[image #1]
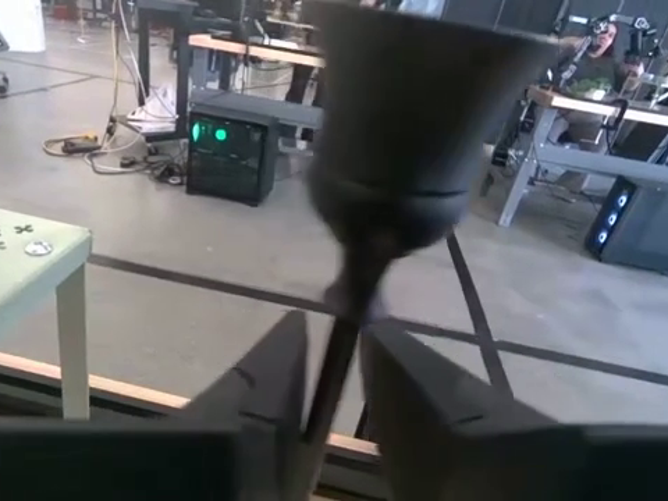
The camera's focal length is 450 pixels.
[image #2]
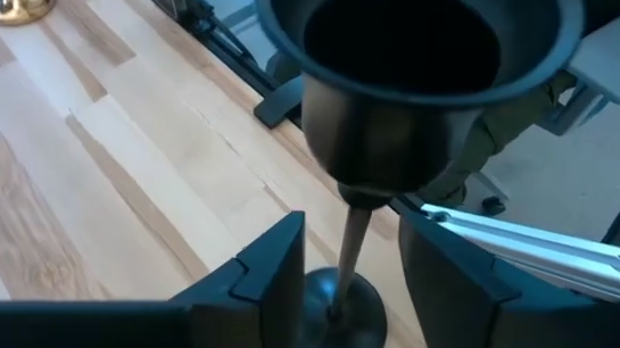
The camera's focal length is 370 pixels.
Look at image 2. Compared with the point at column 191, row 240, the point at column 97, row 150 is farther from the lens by 4 cm.
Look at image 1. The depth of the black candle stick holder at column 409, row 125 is 8 cm.
